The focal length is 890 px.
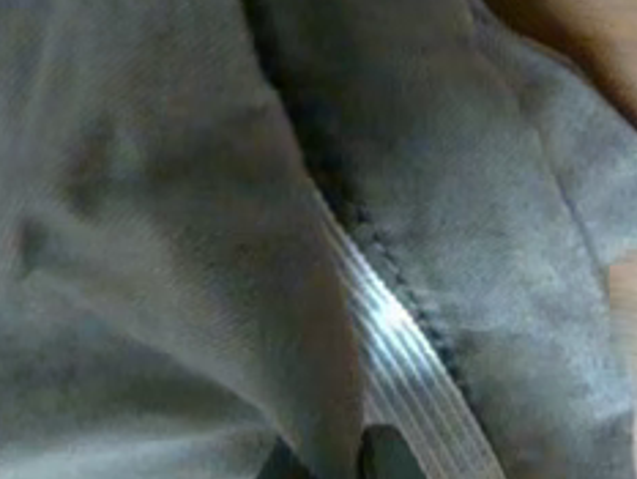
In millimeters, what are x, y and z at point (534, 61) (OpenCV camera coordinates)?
(24, -20, 96)

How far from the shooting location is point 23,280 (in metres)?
0.13

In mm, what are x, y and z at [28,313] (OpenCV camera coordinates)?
(-43, 11, 134)

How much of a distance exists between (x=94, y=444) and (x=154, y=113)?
5.7 cm

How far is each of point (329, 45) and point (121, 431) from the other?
69mm

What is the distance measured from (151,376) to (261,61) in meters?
0.05

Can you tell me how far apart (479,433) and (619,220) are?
0.04 meters

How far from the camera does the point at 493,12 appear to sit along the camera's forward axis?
98 millimetres

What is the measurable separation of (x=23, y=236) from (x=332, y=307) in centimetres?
4.5

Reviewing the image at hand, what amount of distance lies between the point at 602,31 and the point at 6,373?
0.330 ft

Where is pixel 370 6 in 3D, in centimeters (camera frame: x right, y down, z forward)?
(0.6, -2.6, 9.7)

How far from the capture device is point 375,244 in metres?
0.11

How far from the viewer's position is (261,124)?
105 mm

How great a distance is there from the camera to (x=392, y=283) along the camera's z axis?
11.1cm

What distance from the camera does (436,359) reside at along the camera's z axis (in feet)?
0.38

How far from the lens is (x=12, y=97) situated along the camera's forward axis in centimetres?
11.3

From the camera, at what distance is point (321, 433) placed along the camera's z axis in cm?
9.1

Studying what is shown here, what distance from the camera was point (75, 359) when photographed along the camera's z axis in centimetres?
13.5
